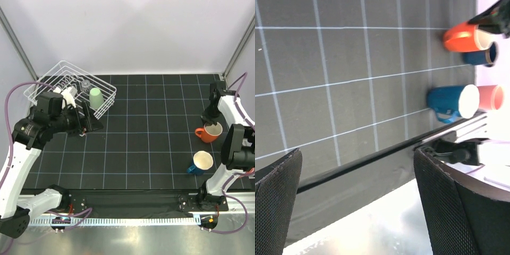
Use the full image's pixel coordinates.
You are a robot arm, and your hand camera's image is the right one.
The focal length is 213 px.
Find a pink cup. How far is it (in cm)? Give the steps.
Position in the image: (491, 97)
Endpoints: (490, 85), (492, 109)
Size in the image = √((492 − 490)² + (109 − 85)²) = 24 px
True size ≈ 7.1 cm
Depth = focal length × true size / size in the image = 213 × 7.1 / 24 = 63.0 cm
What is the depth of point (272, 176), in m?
0.095
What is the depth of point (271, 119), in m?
0.381
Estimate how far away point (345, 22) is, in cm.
43.2
